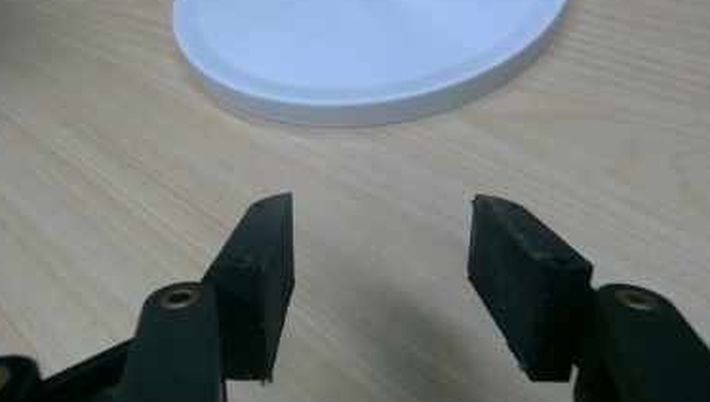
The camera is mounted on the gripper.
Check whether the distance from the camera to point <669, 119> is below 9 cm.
no
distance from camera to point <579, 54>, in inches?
7.2 in
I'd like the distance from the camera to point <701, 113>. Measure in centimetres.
15.8 cm
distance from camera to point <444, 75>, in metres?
0.168 m
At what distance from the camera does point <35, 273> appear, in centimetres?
15.1 cm
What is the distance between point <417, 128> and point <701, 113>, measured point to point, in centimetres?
10.6 cm
